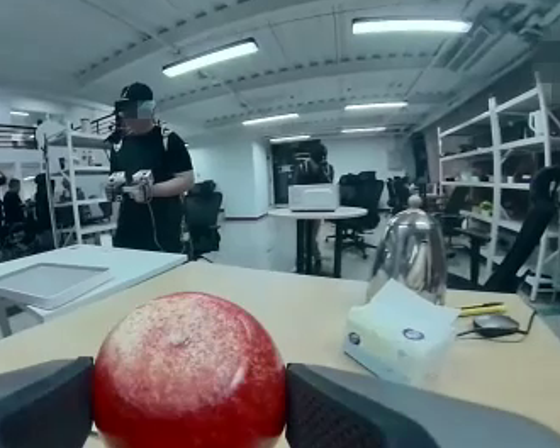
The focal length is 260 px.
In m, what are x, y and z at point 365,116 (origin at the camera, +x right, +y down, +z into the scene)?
(1.836, -2.180, 5.334)

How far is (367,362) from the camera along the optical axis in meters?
0.362

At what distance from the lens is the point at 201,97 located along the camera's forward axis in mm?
4227

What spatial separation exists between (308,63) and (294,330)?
4.190m

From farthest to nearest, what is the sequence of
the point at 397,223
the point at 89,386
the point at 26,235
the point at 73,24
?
1. the point at 26,235
2. the point at 73,24
3. the point at 397,223
4. the point at 89,386

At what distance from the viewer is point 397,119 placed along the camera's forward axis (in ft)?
17.325

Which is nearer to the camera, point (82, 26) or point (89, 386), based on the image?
point (89, 386)

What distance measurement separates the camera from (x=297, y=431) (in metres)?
0.077

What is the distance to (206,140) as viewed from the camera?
528.1cm

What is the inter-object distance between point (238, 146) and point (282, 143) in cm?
97.3

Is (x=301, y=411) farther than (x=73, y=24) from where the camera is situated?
No

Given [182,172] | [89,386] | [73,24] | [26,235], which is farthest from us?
[26,235]

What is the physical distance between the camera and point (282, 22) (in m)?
2.555

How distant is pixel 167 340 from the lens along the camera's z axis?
0.068m

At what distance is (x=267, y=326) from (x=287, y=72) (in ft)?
14.055

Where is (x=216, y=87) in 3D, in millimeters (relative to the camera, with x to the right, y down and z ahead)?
(-984, -2406, 4146)

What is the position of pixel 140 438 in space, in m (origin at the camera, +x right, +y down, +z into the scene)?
(-0.037, 0.065, 0.054)

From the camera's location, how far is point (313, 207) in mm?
2569

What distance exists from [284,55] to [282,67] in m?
0.373

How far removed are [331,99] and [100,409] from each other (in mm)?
5908

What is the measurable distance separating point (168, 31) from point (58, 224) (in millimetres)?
2740

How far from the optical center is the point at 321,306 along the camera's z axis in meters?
0.568

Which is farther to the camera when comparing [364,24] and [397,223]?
[364,24]
